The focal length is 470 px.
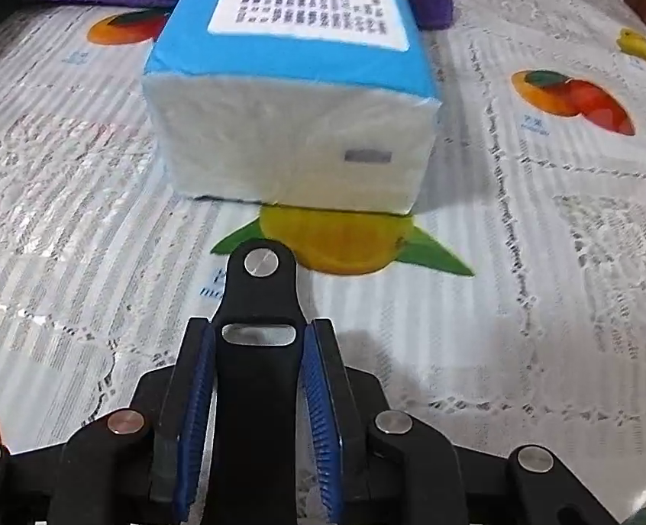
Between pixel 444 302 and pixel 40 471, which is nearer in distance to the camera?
pixel 40 471

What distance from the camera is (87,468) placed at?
60mm

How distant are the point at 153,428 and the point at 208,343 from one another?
3.4cm

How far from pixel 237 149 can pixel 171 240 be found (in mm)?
39

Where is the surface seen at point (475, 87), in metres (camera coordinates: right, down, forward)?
(0.083, -0.089, 0.227)

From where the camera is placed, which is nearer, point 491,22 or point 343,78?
point 343,78

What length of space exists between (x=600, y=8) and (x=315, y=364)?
0.456m

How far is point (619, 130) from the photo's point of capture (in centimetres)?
22.4

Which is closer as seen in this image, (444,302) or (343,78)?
(343,78)

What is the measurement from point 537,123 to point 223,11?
6.44 inches

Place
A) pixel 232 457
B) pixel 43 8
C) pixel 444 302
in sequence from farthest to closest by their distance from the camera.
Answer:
pixel 43 8 → pixel 444 302 → pixel 232 457

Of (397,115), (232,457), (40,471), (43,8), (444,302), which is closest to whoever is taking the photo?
(40,471)

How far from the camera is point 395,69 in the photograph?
0.129 meters

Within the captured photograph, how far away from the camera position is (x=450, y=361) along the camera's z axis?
5.46 inches

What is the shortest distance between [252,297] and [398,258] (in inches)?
2.19

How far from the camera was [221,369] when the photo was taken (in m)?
0.115

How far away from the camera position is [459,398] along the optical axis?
131 mm

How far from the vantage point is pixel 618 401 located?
13.3 cm

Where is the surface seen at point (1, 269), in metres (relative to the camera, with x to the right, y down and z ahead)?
(-0.112, 0.005, 0.137)

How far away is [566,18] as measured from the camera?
0.312m

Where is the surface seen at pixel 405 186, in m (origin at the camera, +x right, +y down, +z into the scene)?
(0.028, -0.025, 0.157)

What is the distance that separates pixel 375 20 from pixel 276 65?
0.146 feet

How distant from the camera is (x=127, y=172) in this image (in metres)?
0.169
